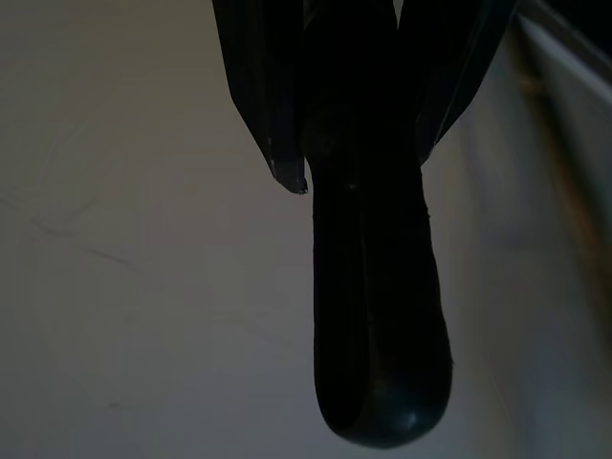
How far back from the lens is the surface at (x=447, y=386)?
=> Around 6.1cm.
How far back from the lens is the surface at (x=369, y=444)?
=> Around 6.6cm.
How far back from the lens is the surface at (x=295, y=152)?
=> Around 7.6cm.
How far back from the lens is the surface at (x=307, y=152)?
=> Around 6.8cm.
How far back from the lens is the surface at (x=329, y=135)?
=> Around 6.4cm.
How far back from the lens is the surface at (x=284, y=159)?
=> Around 7.8cm.
